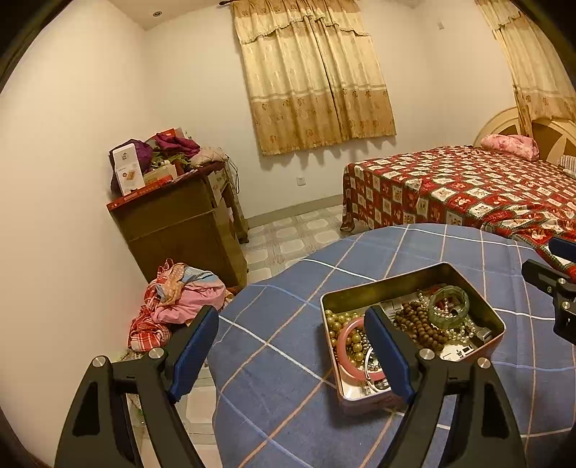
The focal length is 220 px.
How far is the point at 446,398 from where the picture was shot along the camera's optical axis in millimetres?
145

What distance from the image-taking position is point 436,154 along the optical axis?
1.238 meters

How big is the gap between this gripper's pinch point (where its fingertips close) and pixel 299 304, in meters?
0.202

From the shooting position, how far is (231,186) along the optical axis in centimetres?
188.2

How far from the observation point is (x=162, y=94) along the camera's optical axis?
5.053 ft

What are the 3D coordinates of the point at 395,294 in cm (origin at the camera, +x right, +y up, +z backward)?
(15.0, -6.7, -28.7)

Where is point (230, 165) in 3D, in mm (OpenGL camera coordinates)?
(-586, 815, -2020)

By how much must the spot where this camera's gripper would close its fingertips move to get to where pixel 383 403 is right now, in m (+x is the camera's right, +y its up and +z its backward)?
(0.088, -0.110, -0.024)

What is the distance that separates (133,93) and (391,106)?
2.580m

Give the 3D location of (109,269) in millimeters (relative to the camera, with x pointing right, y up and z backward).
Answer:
(-892, -108, -825)

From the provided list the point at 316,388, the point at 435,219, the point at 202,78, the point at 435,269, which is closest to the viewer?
the point at 316,388

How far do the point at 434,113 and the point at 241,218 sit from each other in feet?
8.921

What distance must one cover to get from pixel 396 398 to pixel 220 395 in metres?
0.193

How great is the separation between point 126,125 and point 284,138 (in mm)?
1435

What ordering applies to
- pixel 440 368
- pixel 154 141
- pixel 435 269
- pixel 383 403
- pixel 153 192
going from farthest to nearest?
pixel 154 141 → pixel 153 192 → pixel 435 269 → pixel 383 403 → pixel 440 368

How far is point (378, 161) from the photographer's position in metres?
1.233

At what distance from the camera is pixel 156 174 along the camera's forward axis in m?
1.020

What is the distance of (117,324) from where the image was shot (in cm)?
76.6

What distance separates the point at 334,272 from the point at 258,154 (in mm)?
1970

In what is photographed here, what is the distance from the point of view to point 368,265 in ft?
1.228

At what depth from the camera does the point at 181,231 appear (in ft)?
3.485

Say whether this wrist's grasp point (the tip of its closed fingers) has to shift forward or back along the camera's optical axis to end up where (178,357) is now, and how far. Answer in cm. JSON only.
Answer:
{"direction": "back", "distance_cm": 6.3}

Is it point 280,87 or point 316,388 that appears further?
point 280,87

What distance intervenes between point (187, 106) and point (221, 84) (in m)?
0.398

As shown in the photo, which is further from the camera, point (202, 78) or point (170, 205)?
point (202, 78)

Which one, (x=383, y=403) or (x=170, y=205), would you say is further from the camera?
(x=170, y=205)

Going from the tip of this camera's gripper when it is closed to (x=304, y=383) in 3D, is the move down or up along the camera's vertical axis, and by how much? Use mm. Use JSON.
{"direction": "down", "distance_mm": 115}
